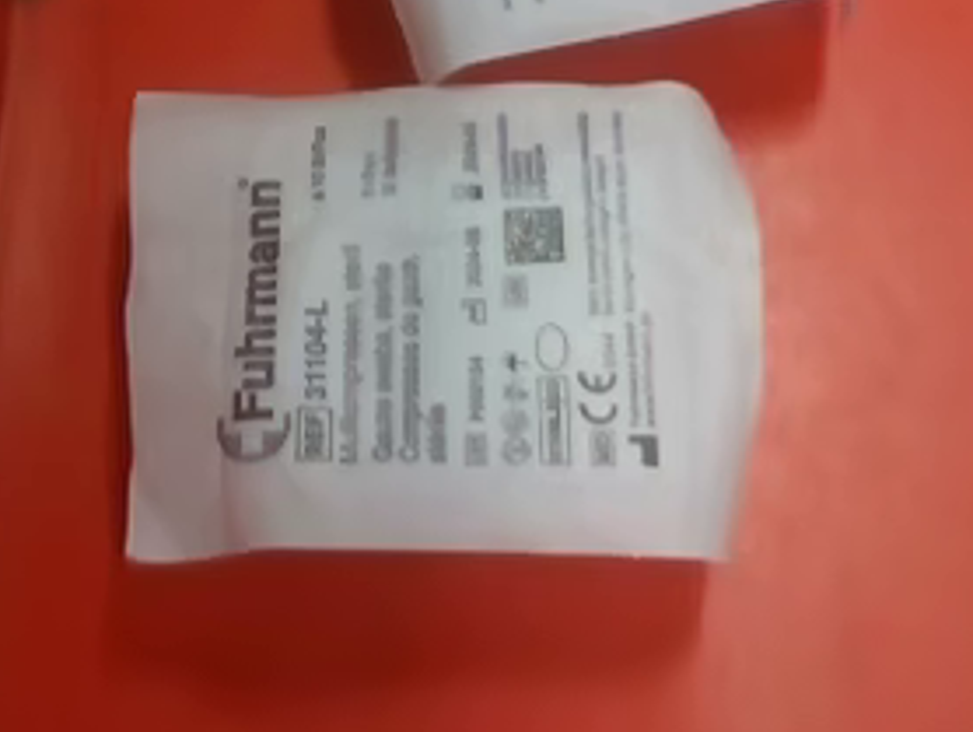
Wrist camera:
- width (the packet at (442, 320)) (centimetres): 9
